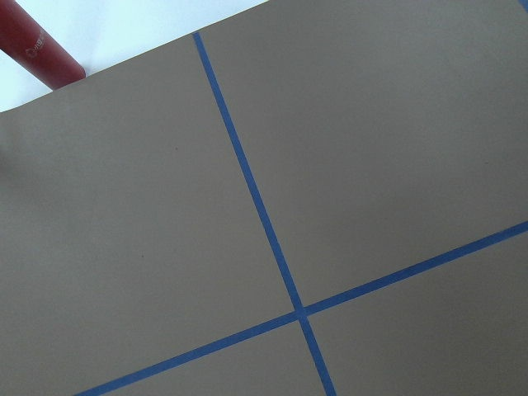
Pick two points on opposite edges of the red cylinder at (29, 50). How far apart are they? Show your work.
Actual size: about 6.1 cm
Endpoints: (18, 63), (47, 33)
Size in the image = sqrt((47 - 18)^2 + (63 - 33)^2) = 42 px
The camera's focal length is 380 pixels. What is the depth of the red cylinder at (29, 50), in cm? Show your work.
Depth = focal length * actual size / size in the image = 380 * 6.1 / 42 = 55.2 cm
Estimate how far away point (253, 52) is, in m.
0.510
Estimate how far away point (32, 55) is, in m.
0.551
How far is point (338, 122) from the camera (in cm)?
47.0
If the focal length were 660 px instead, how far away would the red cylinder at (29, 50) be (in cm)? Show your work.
Depth = focal length * actual size / size in the image = 660 * 6.1 / 42 = 95.9 cm
